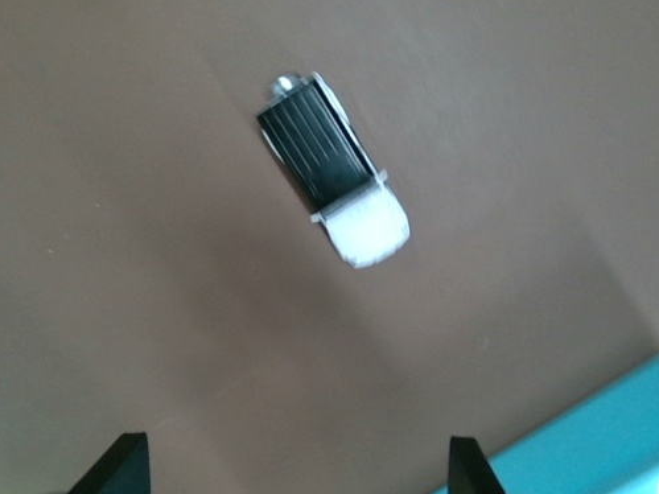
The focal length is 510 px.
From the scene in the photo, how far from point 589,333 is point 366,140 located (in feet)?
0.724

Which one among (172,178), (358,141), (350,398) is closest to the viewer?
(358,141)

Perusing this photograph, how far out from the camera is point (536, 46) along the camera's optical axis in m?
0.345

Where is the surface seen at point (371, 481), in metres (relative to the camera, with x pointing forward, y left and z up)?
(0.403, -0.034, -0.189)

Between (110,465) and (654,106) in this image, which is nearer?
(110,465)

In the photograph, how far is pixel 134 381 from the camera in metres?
0.394

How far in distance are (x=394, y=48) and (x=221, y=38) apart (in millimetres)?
117

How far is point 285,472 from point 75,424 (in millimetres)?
171

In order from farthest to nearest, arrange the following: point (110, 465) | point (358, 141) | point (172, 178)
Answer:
point (172, 178) > point (358, 141) > point (110, 465)

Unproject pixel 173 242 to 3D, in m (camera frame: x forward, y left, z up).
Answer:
(0.374, 0.113, 0.003)

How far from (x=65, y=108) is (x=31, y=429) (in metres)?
0.252

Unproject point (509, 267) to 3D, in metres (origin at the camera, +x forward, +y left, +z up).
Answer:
(0.371, -0.131, -0.015)

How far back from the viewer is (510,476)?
1.203 ft

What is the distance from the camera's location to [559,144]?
1.165ft

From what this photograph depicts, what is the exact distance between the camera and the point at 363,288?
0.377 metres

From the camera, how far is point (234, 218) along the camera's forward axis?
0.370m

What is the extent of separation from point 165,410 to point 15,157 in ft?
0.708

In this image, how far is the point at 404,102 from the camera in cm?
35.3

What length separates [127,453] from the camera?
0.134 metres

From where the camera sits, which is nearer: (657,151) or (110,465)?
(110,465)

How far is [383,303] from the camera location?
0.378 meters

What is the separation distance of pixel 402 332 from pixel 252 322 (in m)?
0.112
